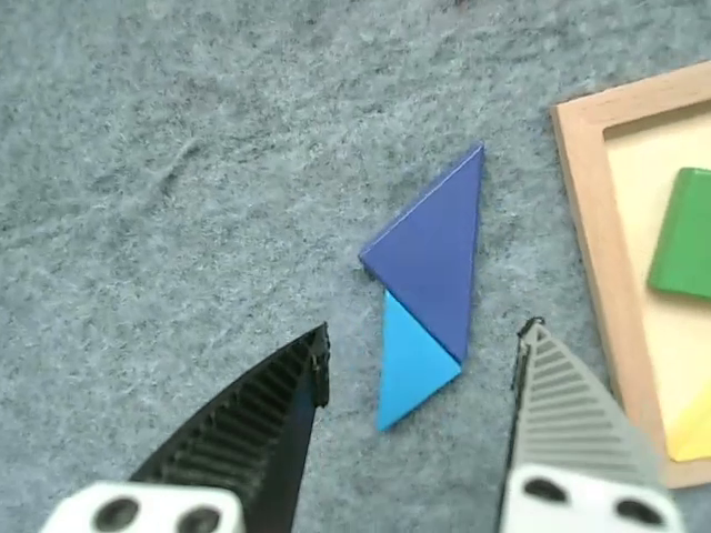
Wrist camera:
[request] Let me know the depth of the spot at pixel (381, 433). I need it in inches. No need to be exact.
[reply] The depth is 7 in.
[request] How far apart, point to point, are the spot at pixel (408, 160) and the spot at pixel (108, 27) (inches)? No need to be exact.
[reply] Somewhere around 4 in.
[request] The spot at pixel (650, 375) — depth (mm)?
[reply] Somewhere near 145 mm.
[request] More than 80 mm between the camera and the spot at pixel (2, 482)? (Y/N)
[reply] Y
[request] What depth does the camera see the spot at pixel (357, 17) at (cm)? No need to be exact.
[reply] It's about 14 cm away.
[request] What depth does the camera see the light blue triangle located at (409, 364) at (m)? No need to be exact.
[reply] 0.15 m.
